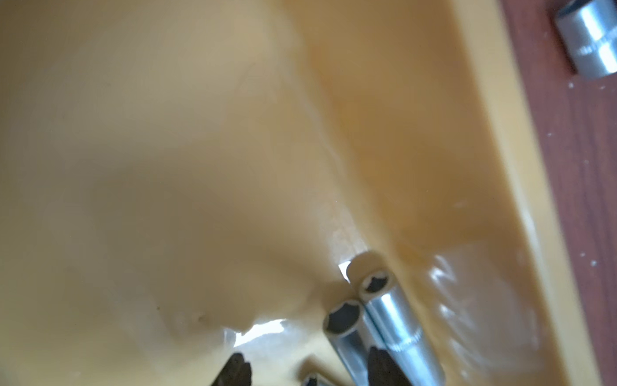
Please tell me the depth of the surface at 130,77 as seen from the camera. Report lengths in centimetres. 9.0 cm.
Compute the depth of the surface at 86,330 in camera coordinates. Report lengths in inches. 4.1 in.
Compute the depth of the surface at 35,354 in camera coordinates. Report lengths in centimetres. 10.5 cm.
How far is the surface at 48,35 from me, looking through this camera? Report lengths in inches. 3.4 in.
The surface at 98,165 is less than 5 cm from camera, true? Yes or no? No.
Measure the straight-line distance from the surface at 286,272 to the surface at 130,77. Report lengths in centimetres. 7.8 cm.
